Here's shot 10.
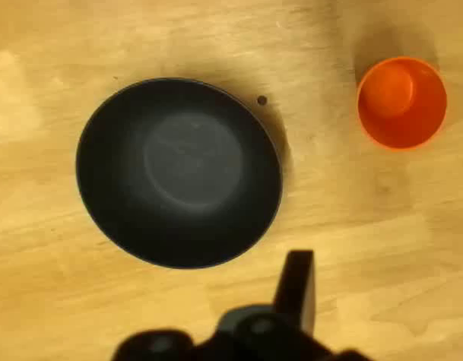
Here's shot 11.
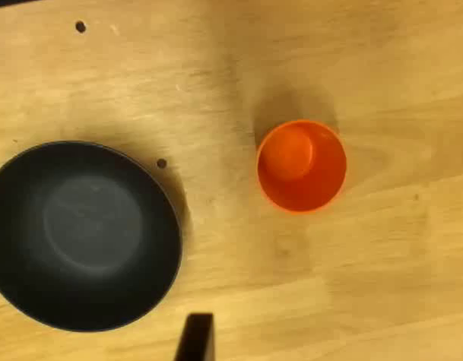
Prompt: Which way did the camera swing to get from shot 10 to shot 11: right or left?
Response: right

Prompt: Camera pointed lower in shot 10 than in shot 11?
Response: yes

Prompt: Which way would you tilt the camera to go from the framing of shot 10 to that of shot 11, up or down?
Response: up

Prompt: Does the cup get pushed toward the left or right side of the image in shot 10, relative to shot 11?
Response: right

